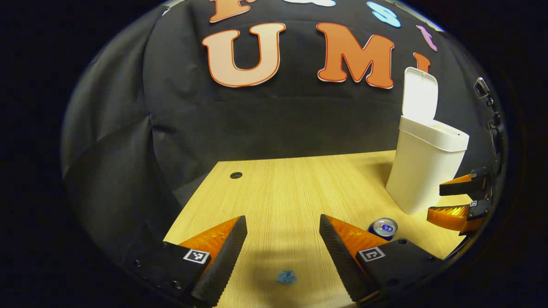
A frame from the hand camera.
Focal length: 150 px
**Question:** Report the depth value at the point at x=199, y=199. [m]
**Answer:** About 0.429 m

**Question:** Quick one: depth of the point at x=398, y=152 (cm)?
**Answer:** About 30.9 cm

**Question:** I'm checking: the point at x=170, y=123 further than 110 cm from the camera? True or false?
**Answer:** False

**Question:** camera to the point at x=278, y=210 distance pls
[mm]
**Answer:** About 377 mm

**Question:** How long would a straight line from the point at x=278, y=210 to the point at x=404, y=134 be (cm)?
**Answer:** About 41.4 cm

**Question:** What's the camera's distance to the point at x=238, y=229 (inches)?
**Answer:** About 4.7 in

